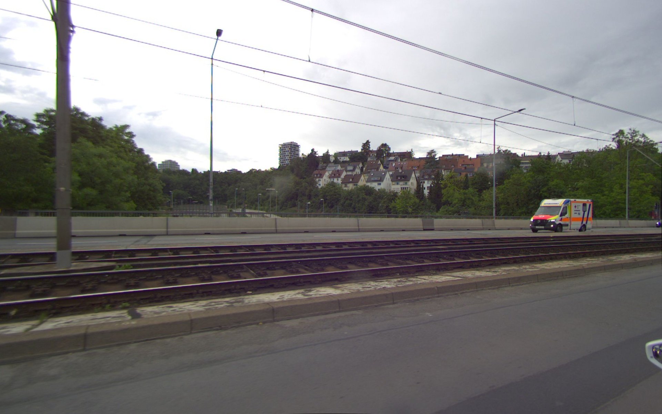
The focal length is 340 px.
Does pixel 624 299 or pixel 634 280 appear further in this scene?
pixel 634 280

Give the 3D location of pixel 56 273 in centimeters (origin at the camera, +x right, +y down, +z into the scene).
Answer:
(-548, 122, 670)

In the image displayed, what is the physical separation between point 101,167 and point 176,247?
610 inches

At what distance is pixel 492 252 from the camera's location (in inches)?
479

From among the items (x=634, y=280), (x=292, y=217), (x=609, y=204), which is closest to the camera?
(x=634, y=280)

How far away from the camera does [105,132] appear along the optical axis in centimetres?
3165

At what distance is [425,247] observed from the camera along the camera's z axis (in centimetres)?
1223

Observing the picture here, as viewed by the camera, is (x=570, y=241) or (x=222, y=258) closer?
(x=222, y=258)

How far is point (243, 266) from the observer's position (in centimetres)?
782

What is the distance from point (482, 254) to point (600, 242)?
912 centimetres

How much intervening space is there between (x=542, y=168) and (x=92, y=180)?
77.9 metres

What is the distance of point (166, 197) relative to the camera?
1358 inches

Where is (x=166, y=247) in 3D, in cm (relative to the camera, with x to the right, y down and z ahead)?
(-520, 114, 1054)

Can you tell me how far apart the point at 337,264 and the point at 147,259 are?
182 inches

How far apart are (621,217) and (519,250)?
51.0m

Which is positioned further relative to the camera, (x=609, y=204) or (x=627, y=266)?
(x=609, y=204)

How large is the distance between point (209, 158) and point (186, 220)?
4809mm

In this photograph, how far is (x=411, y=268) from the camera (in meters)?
8.46

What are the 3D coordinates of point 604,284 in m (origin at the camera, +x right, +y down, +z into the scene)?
(5.58, 1.47, 6.97)

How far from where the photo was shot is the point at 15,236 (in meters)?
14.7

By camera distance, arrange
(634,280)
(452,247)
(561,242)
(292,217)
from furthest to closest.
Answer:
(292,217)
(561,242)
(452,247)
(634,280)

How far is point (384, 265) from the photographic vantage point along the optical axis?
9.11 meters

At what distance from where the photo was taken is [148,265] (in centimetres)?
770
